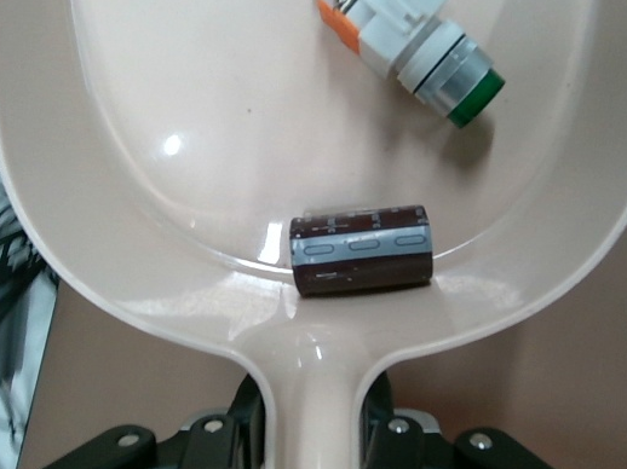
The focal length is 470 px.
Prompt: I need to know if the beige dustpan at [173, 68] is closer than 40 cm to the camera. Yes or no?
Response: yes

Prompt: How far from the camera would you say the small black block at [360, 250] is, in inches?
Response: The camera is 7.1 in from the small black block at [360, 250].

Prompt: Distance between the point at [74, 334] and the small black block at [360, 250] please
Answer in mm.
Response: Around 373 mm.

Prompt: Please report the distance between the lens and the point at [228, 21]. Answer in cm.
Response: It's 19.6 cm away.

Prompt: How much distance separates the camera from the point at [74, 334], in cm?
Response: Its depth is about 45.2 cm.

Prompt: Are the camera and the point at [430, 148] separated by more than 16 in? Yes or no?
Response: no

